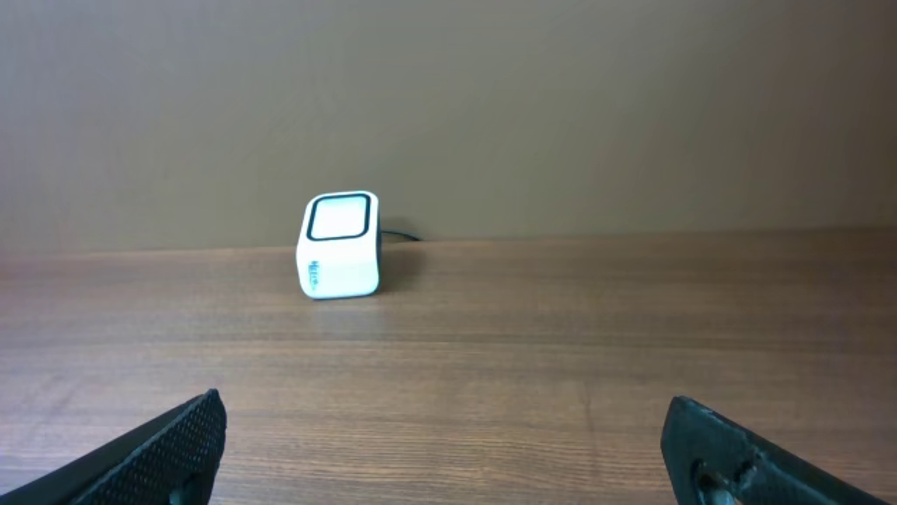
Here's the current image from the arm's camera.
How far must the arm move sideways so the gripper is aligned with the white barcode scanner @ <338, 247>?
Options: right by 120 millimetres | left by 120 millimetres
left by 120 millimetres
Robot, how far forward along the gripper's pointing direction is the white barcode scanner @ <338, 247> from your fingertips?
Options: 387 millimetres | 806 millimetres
387 millimetres
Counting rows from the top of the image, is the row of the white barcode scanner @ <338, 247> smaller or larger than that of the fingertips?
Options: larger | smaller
smaller
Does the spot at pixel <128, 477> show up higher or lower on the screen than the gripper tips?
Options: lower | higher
lower
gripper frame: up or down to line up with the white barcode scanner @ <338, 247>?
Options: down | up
down
